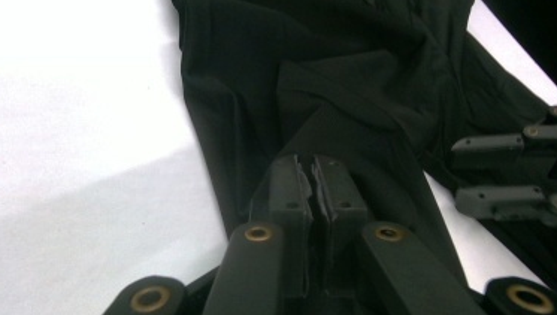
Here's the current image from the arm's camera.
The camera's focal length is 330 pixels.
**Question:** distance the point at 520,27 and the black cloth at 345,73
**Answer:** ~38 cm

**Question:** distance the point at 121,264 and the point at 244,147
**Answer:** ~7 cm

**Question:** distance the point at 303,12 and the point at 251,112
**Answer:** ~8 cm

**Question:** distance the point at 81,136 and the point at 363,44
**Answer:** ~18 cm

